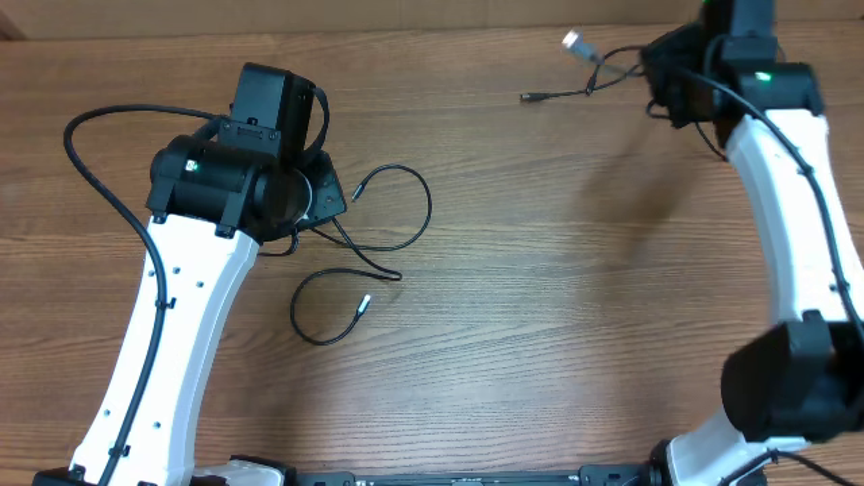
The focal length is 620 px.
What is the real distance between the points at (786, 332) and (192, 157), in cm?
42.6
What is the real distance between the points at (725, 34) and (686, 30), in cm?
10.8
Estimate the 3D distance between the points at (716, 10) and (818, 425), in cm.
37.2
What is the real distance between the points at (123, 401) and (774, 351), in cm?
44.2
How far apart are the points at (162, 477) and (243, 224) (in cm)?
16.7
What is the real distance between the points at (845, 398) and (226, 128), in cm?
51.5
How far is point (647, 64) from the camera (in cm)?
68.7
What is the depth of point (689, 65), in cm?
63.8
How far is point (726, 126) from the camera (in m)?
0.54
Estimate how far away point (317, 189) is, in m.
0.60
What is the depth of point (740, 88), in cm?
51.3
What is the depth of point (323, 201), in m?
0.60
